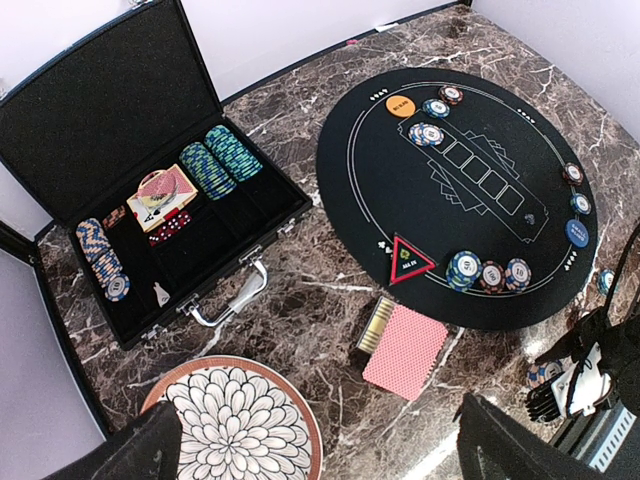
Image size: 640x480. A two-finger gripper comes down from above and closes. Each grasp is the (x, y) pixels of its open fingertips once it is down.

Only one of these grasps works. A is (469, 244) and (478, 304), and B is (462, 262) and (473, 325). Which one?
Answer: A

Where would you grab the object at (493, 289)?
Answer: [[484, 257], [491, 297]]

